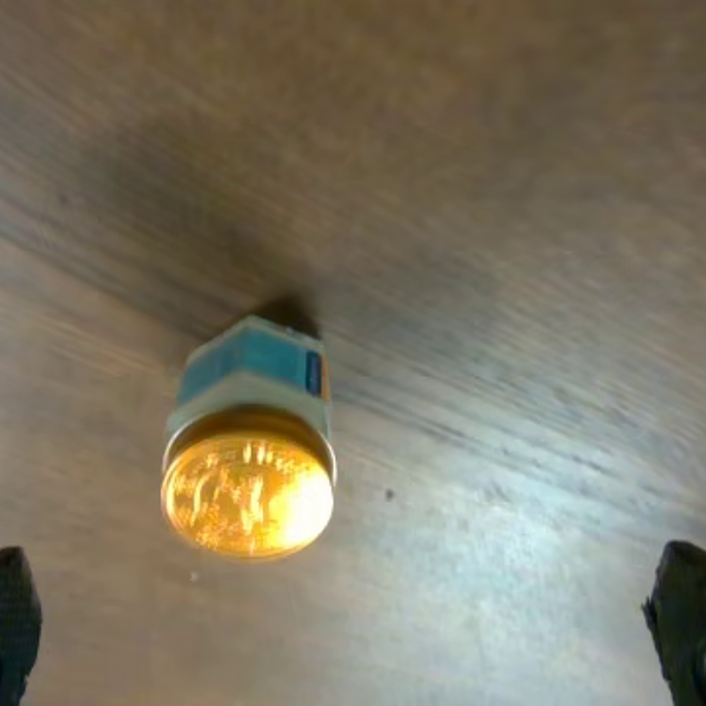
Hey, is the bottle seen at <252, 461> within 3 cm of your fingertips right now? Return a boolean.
False
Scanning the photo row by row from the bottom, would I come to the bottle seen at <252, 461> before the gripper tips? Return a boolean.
False
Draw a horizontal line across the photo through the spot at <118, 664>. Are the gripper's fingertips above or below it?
Above
